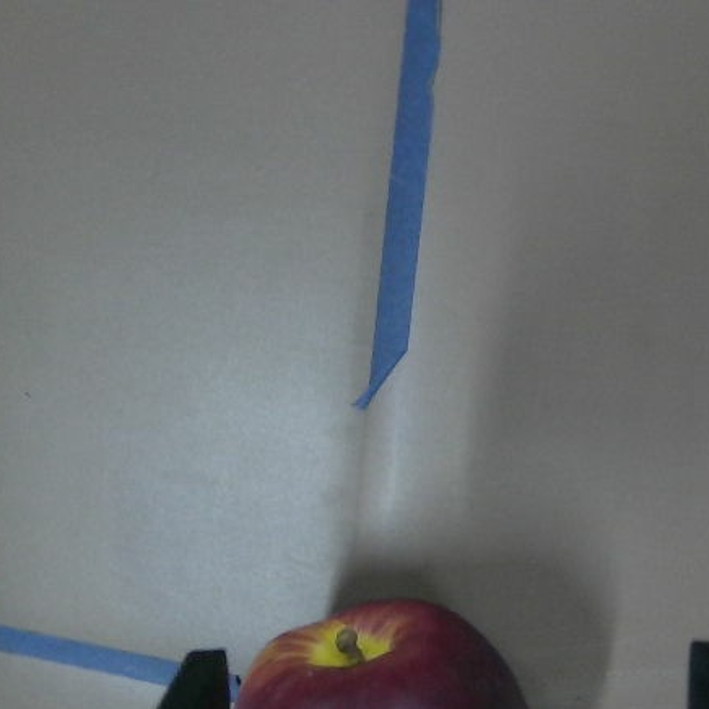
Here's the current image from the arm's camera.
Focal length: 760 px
The red apple @ (389, 690), relative to the gripper: left side or right side? left
Give me the range from the camera to the red apple @ (389, 690). Measure in cm. No need to be exact. 18 centimetres
